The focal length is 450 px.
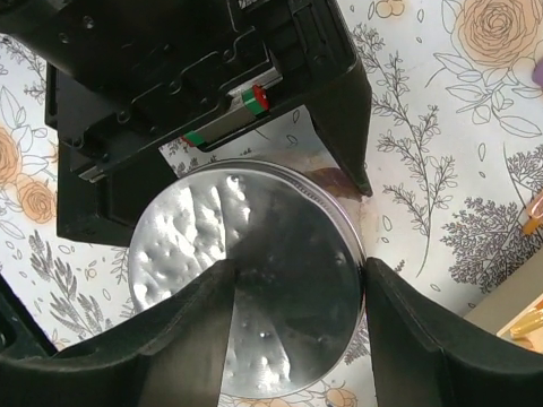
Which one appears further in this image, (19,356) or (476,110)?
(19,356)

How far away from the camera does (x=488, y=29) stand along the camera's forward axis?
20.2 cm

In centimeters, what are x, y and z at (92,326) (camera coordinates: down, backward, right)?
(8.2, -30.1, -11.9)

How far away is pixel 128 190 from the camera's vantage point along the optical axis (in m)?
0.187

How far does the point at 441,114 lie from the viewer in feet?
0.706

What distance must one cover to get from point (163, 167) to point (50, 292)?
0.503 feet

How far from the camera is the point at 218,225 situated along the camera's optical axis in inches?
5.77

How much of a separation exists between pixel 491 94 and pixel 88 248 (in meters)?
0.250

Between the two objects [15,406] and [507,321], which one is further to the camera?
[507,321]

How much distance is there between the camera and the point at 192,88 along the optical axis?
141 mm

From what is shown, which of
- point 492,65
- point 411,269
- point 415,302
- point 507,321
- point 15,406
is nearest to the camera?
point 15,406

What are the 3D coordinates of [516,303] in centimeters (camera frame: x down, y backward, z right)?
(4.4, -18.8, 10.9)

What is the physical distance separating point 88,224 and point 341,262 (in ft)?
0.329

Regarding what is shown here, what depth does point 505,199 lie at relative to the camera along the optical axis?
0.703ft

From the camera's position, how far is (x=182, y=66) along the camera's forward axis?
0.142m

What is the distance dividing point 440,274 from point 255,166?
13.9cm

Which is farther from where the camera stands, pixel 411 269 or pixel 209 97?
pixel 411 269

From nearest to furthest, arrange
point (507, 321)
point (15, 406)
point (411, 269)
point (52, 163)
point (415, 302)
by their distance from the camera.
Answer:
point (15, 406) → point (415, 302) → point (507, 321) → point (411, 269) → point (52, 163)

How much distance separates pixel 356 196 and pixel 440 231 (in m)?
0.055

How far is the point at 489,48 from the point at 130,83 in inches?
6.38

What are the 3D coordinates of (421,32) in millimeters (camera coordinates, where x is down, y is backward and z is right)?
(-83, -210, 72)

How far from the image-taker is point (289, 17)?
5.94 inches

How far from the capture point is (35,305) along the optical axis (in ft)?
1.019
